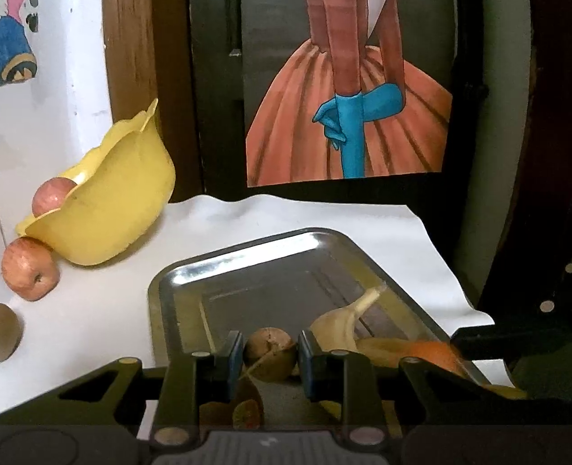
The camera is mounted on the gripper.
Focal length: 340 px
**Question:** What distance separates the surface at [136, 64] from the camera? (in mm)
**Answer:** 410 mm

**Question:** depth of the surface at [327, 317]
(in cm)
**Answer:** 21.3 cm

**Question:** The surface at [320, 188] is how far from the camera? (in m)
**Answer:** 0.838 m

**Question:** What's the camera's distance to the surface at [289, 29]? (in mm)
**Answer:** 632 mm

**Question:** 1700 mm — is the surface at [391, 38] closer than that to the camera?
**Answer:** yes

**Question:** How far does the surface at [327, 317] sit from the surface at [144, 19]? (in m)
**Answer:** 0.466 m

